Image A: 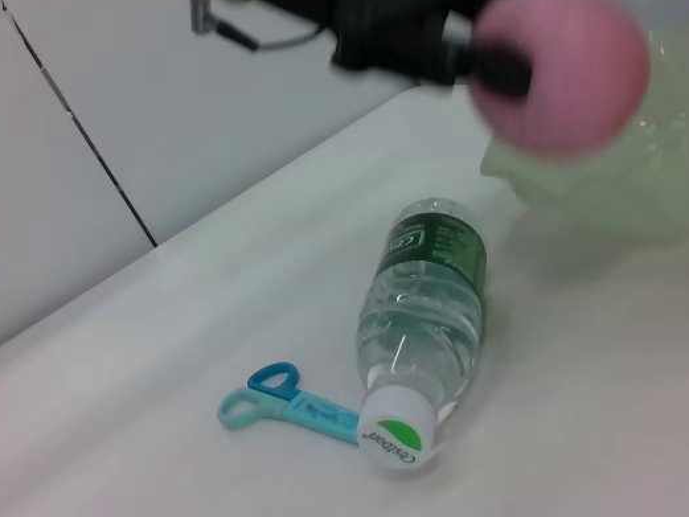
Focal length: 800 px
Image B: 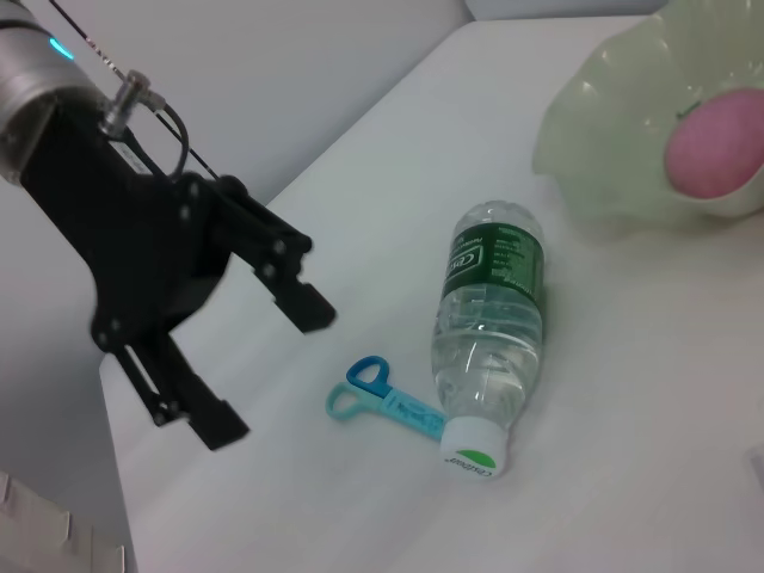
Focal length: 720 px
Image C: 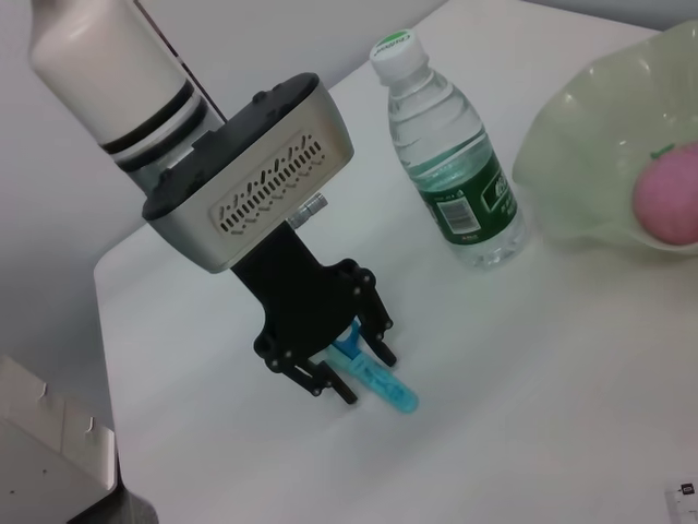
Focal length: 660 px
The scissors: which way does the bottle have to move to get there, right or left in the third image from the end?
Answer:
Left.
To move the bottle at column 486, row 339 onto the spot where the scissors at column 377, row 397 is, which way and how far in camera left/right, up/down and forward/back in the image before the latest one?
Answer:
Left by 58 millimetres / down by 44 millimetres / forward by 92 millimetres.
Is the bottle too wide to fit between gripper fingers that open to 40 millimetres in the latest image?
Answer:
Yep.
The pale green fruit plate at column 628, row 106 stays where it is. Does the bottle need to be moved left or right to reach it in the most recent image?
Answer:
Right.
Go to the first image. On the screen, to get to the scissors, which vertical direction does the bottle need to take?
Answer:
Down.
